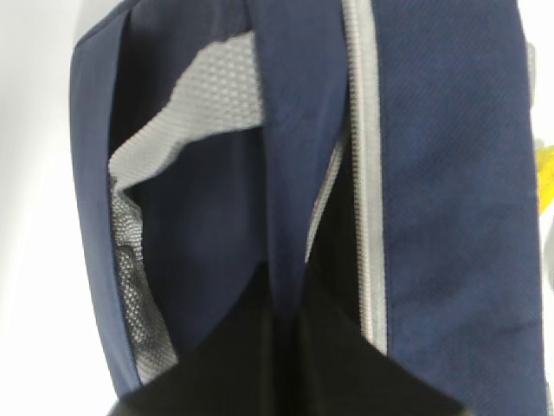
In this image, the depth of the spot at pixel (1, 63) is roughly 29 centimetres.
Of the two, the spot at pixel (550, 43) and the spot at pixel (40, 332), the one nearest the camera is the spot at pixel (40, 332).
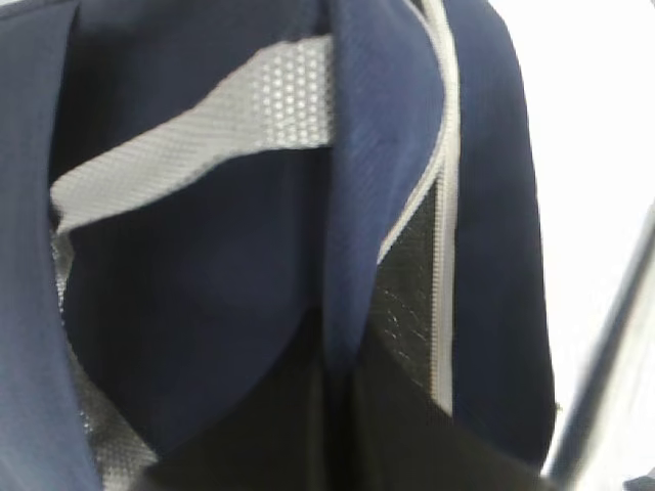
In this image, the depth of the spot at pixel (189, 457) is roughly 6 centimetres.
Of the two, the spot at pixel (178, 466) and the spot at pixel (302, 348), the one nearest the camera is the spot at pixel (178, 466).
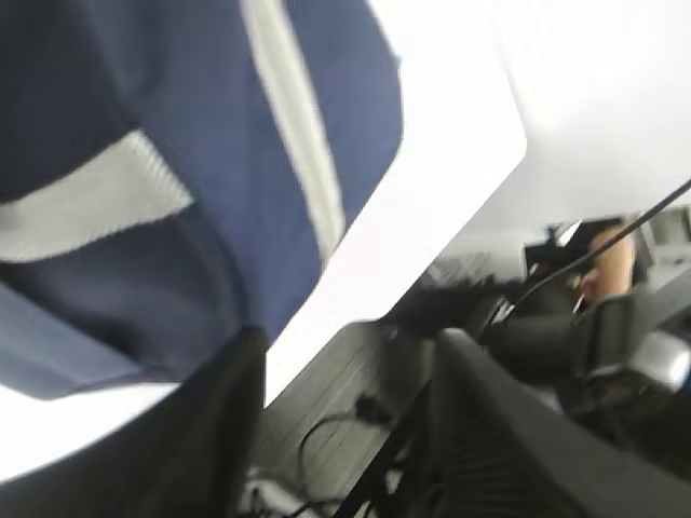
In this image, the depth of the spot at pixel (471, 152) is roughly 59 centimetres.
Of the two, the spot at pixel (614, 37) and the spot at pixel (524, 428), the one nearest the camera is the spot at pixel (524, 428).
